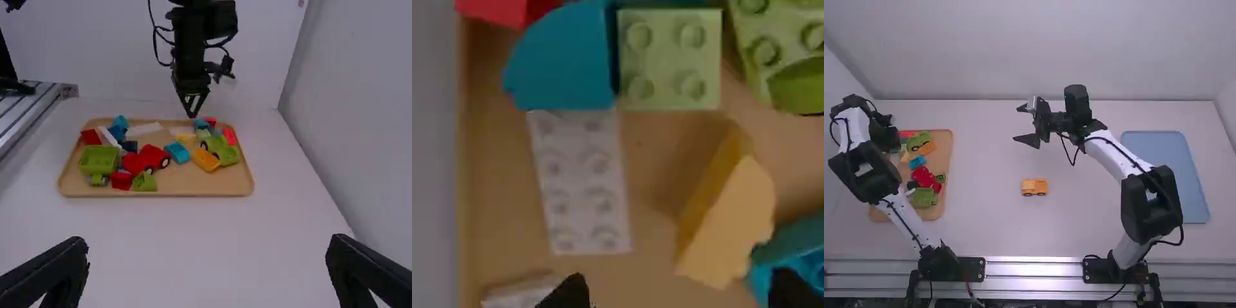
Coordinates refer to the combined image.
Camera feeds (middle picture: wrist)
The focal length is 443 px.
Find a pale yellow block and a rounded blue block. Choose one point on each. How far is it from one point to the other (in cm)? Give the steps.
Pale yellow block: pixel (727, 219), depth ≈ 14.4 cm
Rounded blue block: pixel (567, 62), depth ≈ 13.0 cm
Offset across the image ≈ 6.9 cm
Depth offset = 14.4 − 13.0 = 1.4 cm
Straight-line distance = √(offset across the image² + depth offset²) = √(6.9² + 1.4²) = 7.0 cm
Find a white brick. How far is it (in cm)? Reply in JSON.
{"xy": [582, 182], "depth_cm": 16.8}
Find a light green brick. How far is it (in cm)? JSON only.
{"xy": [671, 60], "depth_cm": 14.0}
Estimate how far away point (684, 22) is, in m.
0.136
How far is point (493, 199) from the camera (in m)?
0.177
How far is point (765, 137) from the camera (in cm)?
16.5
